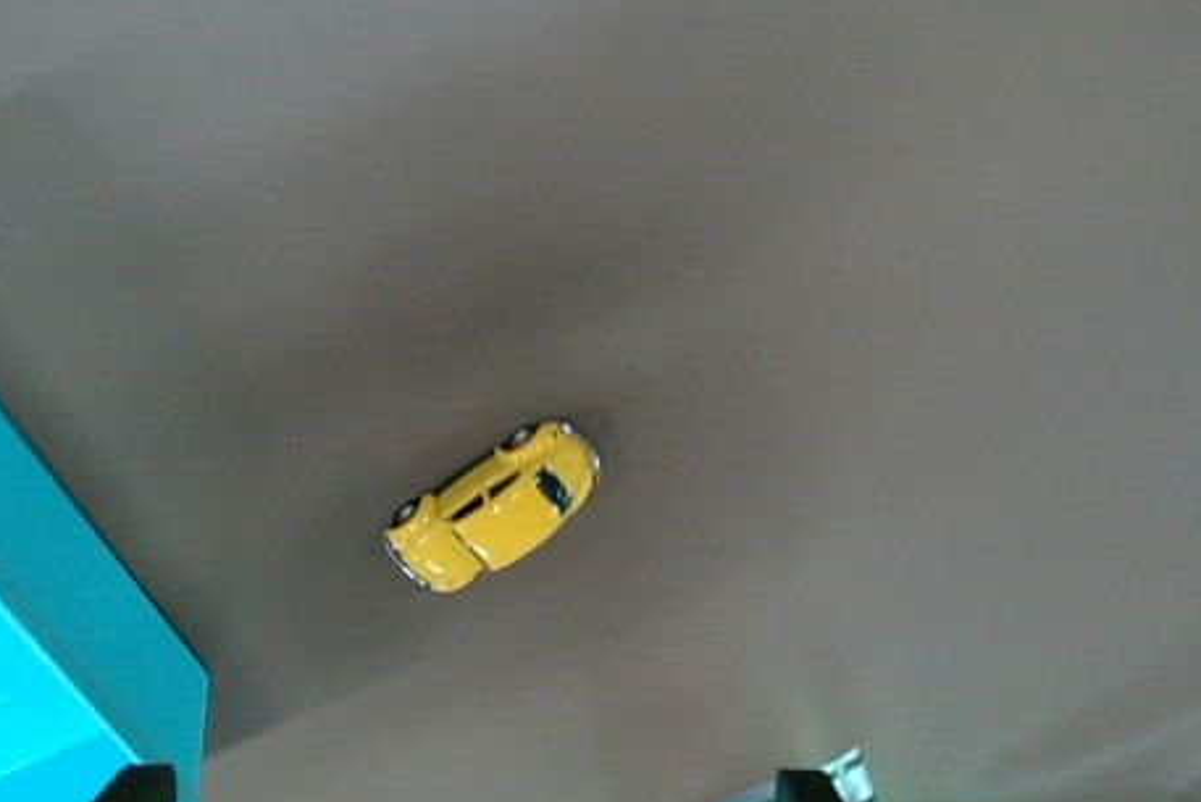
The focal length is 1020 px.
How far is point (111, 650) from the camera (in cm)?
45.0
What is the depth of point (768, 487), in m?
0.532
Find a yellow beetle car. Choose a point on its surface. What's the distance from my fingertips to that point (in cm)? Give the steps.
Where the fingertips would meet: at (480, 788), depth ≈ 16.4 cm
Yellow beetle car: at (487, 516), depth ≈ 47.7 cm
Forward = object depth - fingertip depth = 47.7 - 16.4 = 31.3 cm
Right of the fingertips ≈ -1.6 cm
Down from the fingertips ≈ -0.9 cm
Distance = sqrt(forward^2 + right^2 + down^2) = sqrt(31.3^2 + (-1.6)^2 + (-0.9)^2) = 31.4 cm
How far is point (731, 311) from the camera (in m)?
0.484
